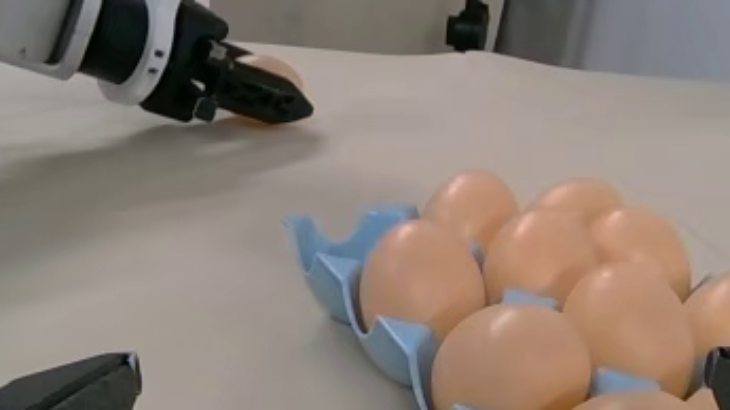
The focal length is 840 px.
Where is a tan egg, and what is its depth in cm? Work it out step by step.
Position in the image: (517, 360)
Opposite edges: (438, 349), (589, 385)
Apparent span = sqrt((589 - 438)**2 + (385 - 349)**2) = 155 px
Actual span ~ 4.3 cm
Distance = focal length * actual span / apparent span = 840 * 4.3 / 155 = 23.3 cm
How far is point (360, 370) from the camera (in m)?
0.29
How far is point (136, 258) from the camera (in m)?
0.34
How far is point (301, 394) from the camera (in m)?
0.28
